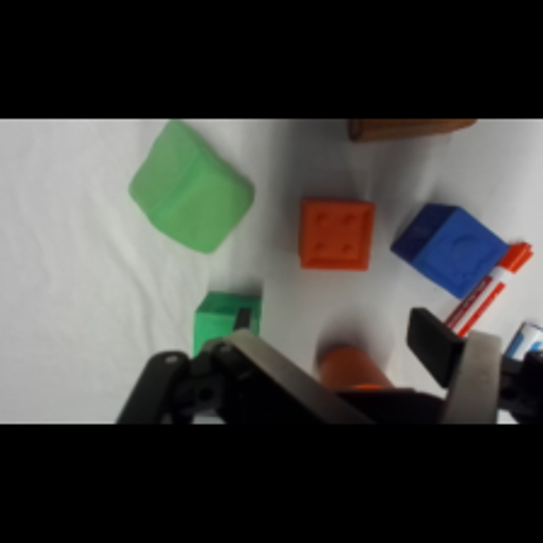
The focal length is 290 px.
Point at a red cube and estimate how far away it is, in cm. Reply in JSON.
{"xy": [335, 233], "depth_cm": 24.0}
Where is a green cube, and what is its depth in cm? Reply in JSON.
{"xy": [226, 321], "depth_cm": 25.9}
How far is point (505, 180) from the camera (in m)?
0.272
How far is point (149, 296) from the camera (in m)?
0.309
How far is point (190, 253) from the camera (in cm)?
29.6
